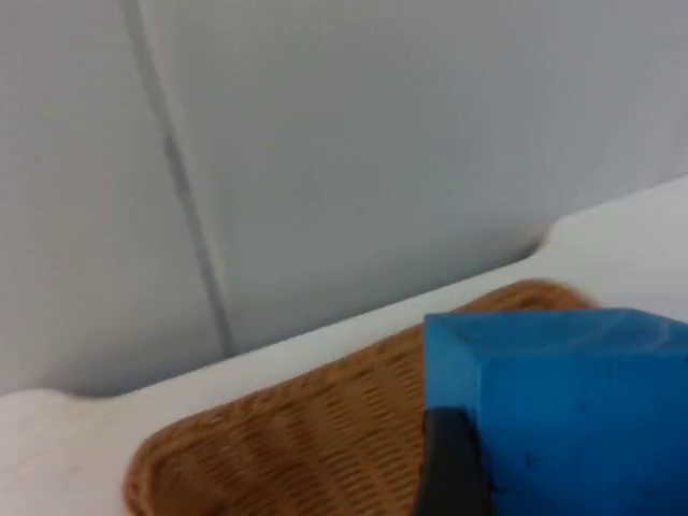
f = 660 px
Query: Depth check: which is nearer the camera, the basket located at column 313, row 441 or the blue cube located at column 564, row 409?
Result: the blue cube
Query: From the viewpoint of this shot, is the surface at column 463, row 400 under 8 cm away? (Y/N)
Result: N
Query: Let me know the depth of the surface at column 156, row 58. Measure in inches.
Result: 13.7 in
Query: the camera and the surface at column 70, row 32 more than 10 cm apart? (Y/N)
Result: Y
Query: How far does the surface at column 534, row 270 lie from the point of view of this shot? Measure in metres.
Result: 0.506 m
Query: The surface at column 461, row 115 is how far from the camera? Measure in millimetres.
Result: 469 mm
